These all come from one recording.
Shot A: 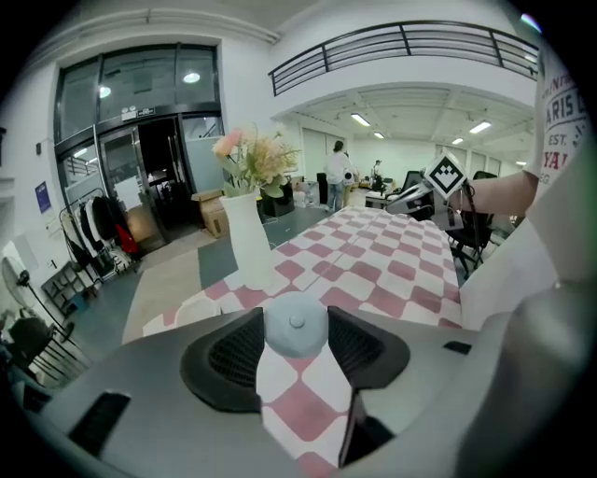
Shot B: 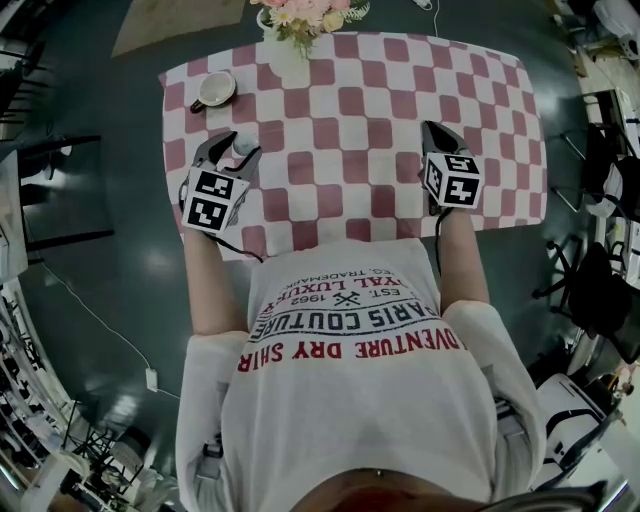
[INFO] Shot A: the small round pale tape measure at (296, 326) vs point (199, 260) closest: the small round pale tape measure at (296, 326)
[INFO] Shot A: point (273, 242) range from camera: 2.12 m
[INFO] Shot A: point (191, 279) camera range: 1.42 m
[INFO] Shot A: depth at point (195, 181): 2.38 m
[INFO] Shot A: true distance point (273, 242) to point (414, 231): 1.82 m
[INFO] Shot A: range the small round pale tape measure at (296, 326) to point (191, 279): 1.86 m
